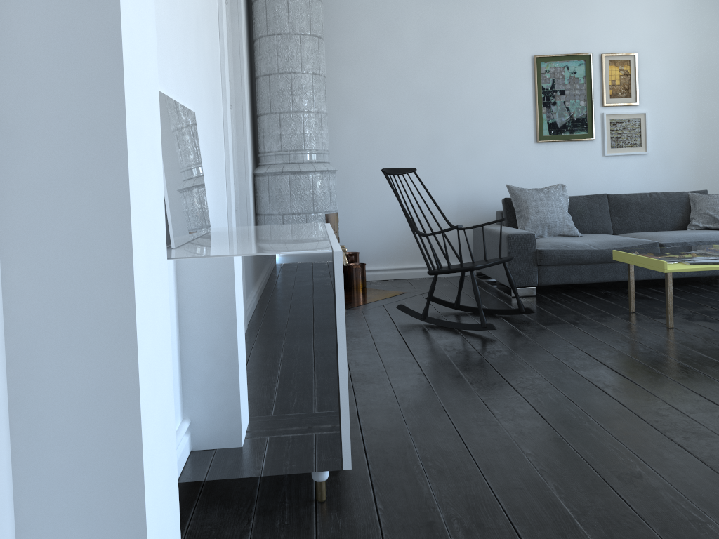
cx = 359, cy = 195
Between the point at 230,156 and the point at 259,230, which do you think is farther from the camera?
the point at 259,230

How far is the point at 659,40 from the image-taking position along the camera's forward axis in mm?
5881

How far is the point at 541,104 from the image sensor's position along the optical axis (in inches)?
228

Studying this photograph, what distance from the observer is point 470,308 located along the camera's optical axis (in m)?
4.18

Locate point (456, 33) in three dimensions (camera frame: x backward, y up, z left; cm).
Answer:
(-573, 151, -89)

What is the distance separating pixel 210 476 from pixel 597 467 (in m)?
1.17

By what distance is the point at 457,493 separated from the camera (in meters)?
1.81

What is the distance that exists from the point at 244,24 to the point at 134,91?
4196 millimetres

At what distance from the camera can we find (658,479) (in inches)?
72.2

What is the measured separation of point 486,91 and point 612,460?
4.22 m

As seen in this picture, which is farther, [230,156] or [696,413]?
[230,156]

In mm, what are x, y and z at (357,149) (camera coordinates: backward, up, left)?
(-5679, 423, 23)

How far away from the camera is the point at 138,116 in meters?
1.04

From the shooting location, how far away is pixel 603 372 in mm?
2837

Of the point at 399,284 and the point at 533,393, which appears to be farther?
the point at 399,284

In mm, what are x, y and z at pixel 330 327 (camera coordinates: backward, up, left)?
(-1710, -364, 81)

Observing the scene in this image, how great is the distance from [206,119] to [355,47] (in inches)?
118

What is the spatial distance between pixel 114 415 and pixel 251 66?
4701 millimetres

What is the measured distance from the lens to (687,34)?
232 inches

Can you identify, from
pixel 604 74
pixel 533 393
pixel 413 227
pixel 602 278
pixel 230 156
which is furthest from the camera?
pixel 604 74

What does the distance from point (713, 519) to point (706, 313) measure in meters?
2.60

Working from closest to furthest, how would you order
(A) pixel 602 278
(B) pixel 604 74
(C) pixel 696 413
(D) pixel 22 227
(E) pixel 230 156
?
(D) pixel 22 227, (C) pixel 696 413, (E) pixel 230 156, (A) pixel 602 278, (B) pixel 604 74

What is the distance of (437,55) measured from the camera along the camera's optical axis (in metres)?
5.72
